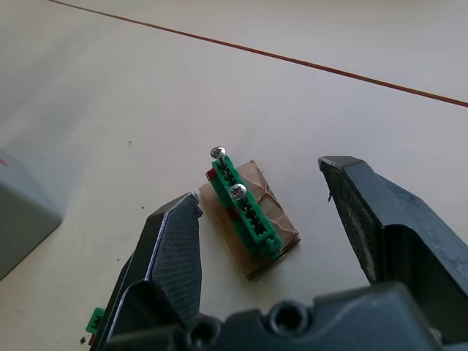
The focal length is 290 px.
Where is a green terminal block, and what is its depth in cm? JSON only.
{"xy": [254, 228], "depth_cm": 10.9}
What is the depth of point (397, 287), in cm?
5.3
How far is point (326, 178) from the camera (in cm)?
9.7
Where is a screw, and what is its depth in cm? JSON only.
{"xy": [238, 191], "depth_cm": 11.4}
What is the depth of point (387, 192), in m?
0.071
